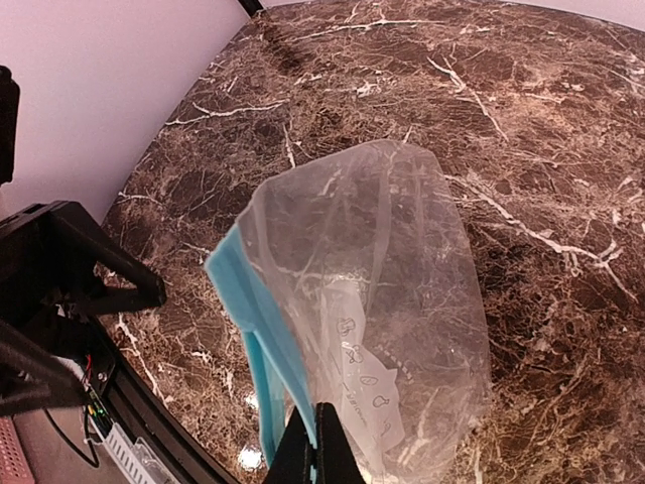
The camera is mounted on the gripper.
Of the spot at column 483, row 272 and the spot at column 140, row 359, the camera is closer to the spot at column 483, row 272.
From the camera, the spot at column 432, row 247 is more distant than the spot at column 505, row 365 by 63 mm.
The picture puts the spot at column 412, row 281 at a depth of 287 mm.
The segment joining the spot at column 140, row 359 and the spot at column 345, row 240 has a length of 302 mm.
